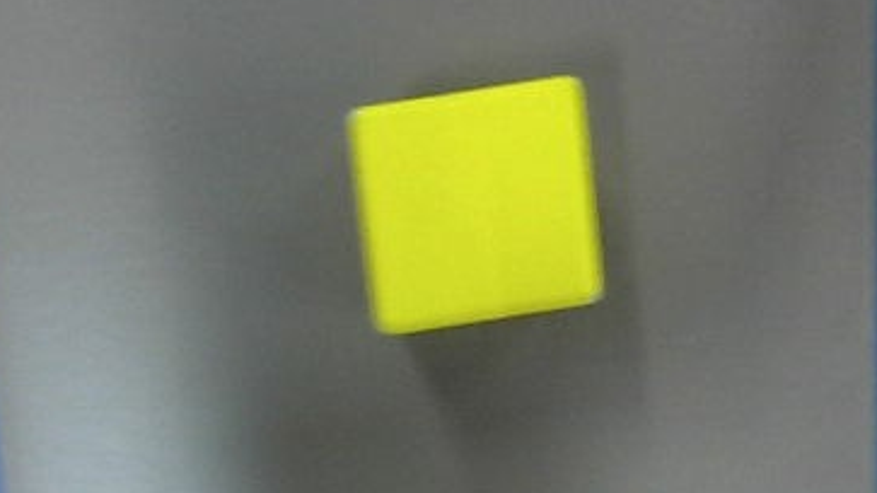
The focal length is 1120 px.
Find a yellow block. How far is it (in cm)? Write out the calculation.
Pixel: (477, 199)
Opposite edges: (361, 223), (592, 188)
Apparent size = √((592 - 361)² + (223 - 188)²) = 234 px
Physical size ≈ 5.1 cm
Depth = focal length × physical size / apparent size = 1120 × 5.1 / 234 = 24.4 cm
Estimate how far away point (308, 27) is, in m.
0.281
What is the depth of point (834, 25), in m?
0.288
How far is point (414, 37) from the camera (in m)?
0.283
